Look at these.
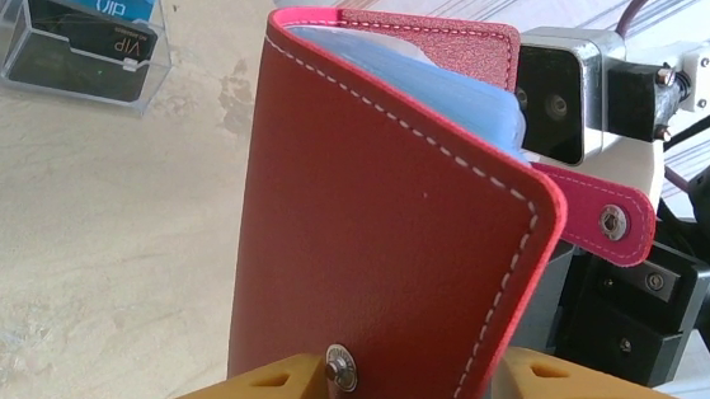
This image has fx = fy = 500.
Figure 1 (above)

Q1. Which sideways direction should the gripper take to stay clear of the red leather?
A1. left

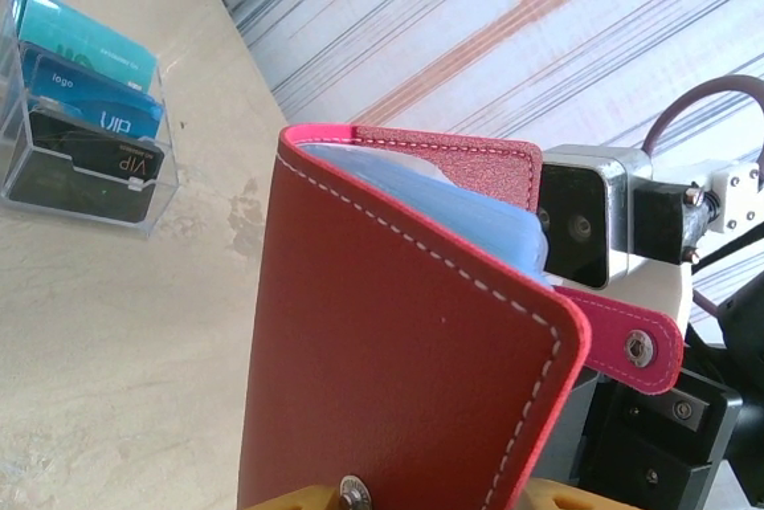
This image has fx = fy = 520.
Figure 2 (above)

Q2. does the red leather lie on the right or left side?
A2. right

